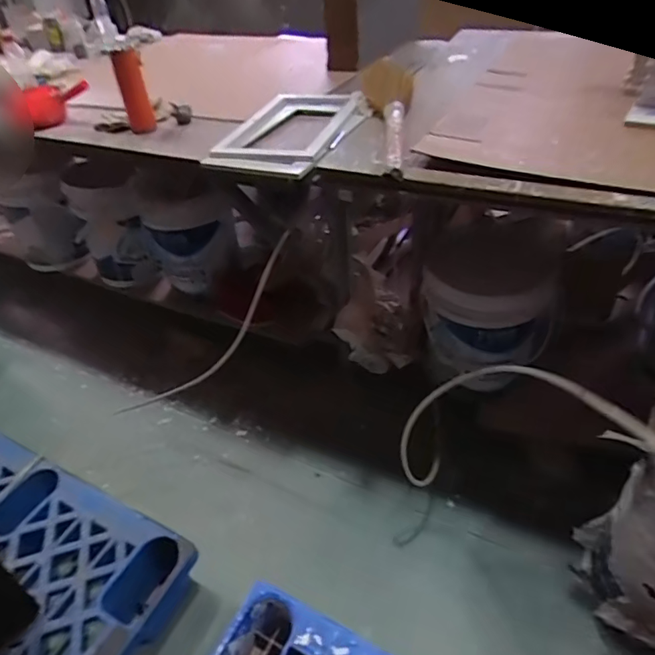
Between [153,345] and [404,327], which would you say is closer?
[404,327]

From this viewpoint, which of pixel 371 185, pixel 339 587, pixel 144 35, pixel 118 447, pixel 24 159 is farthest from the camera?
pixel 144 35

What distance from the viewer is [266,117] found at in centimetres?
123.3

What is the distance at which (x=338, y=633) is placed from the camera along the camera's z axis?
0.969 m

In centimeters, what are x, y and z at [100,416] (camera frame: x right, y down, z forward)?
(-77.6, 30.3, 168.4)

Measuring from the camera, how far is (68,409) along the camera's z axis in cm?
171.5

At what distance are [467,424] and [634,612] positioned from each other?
0.516 meters

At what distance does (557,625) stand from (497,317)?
678mm

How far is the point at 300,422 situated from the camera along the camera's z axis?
1.709 m

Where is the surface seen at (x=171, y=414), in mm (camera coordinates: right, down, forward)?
(-510, 286, 1615)

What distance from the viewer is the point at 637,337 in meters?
1.300

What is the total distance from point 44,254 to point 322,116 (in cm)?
120.2

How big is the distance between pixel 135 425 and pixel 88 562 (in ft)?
1.907

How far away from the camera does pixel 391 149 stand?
3.309 feet

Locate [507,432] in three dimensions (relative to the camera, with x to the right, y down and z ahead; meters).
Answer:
(0.478, 0.278, 1.310)

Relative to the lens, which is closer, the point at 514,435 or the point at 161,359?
the point at 514,435

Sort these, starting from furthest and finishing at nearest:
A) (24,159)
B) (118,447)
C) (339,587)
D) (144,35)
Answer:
(144,35) > (118,447) > (24,159) > (339,587)

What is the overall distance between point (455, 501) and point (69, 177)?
1.473 metres

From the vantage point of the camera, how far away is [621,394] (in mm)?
1325

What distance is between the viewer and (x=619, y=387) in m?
1.323

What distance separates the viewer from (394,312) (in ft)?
4.950

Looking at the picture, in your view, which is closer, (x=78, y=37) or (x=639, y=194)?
(x=639, y=194)

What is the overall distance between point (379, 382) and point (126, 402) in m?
0.842
